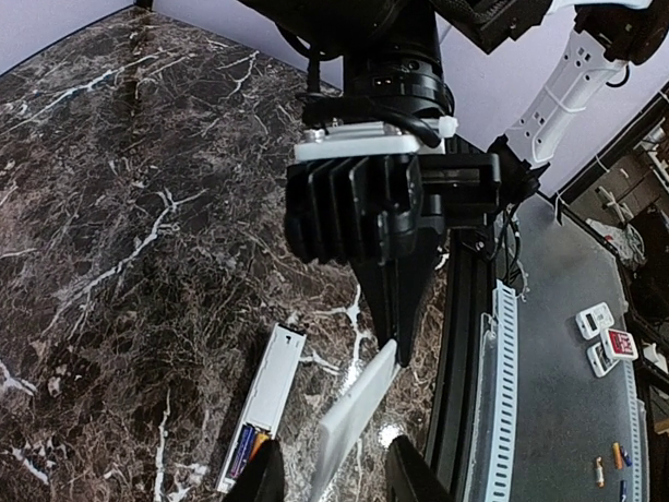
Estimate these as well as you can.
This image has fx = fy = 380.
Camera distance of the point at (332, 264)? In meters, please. About 0.408 meters from the camera.
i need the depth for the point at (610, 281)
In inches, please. I'd say 27.2 inches.
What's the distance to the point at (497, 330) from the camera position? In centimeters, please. It's roughly 45.2 centimeters from the lens.
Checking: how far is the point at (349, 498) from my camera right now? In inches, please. It's about 10.8 inches away.
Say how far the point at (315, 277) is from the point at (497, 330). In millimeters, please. Estimated: 252 millimeters.
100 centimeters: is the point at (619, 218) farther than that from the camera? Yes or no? yes
